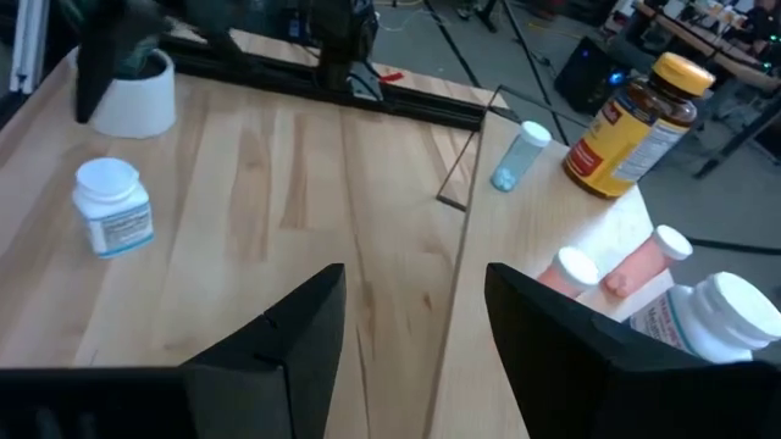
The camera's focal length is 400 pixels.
What is the longest dimension of the small white-capped bottle located at column 110, row 193?
Around 3.4 in
